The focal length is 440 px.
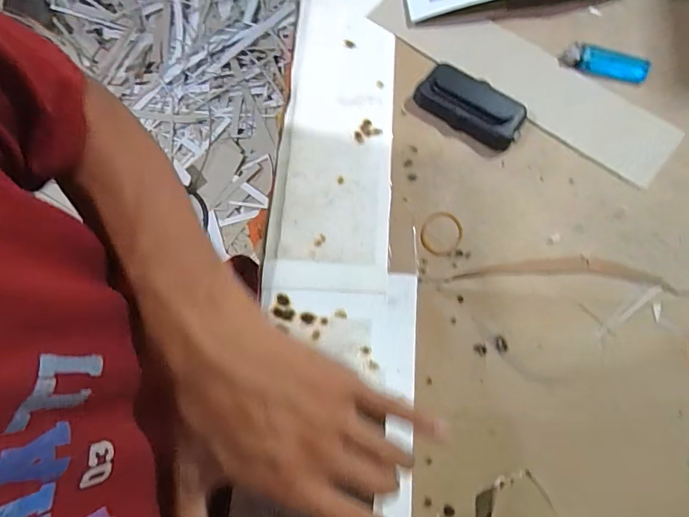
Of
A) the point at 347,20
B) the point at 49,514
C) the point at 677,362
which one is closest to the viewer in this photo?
the point at 49,514

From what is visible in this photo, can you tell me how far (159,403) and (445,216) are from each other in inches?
11.09

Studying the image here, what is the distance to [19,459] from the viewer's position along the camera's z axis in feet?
0.571

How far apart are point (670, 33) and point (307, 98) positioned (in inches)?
15.45

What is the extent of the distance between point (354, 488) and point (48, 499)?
0.151m

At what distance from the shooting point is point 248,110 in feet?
4.173

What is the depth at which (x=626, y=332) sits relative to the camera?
37.5 centimetres

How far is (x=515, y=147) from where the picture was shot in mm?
429

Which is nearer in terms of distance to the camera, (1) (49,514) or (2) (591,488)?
(1) (49,514)

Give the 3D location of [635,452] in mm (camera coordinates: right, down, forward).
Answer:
(229, 152, 343)

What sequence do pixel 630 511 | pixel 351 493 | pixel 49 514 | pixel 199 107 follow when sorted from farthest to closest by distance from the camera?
1. pixel 199 107
2. pixel 630 511
3. pixel 351 493
4. pixel 49 514

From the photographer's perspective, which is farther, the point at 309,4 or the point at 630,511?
the point at 309,4

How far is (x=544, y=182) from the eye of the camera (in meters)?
0.418

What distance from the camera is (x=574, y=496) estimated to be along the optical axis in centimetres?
33.3

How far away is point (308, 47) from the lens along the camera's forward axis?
47.8cm

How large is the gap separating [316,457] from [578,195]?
339 millimetres

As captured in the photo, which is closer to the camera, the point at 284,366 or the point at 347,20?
the point at 284,366

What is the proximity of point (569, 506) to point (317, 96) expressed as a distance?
0.425 metres

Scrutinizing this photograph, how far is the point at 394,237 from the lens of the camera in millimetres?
405

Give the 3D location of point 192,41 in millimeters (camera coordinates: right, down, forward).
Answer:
(-451, -646, 1300)

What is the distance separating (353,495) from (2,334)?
0.193m

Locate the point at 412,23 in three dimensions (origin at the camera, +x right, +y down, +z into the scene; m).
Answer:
(0.073, -0.253, 0.469)

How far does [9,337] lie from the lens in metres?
0.173
